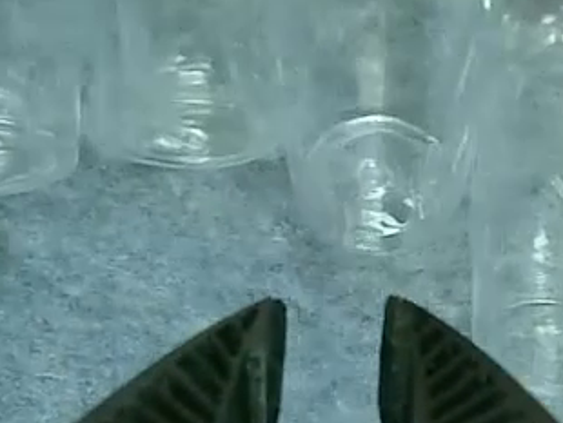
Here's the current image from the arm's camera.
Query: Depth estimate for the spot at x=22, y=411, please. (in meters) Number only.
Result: 0.258
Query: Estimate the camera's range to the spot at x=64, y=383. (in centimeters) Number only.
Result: 25.2
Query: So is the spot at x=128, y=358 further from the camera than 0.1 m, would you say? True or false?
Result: True.
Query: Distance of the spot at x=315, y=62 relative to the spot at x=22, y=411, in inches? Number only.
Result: 5.6
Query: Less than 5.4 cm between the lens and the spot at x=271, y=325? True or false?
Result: False.
